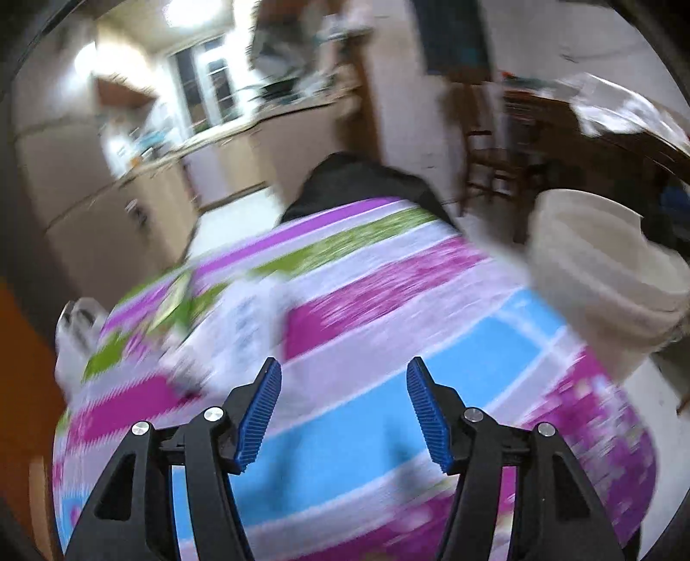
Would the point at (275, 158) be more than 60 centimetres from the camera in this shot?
Yes
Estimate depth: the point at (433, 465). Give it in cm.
The depth is 12.7 centimetres.
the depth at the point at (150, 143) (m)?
The point at (150, 143) sits about 1.995 metres away.
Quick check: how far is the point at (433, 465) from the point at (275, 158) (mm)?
It comes to 1625 millimetres.
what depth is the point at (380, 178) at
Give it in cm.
The camera is 121.8 centimetres from the point at (380, 178).
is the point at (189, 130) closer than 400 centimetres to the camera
Yes
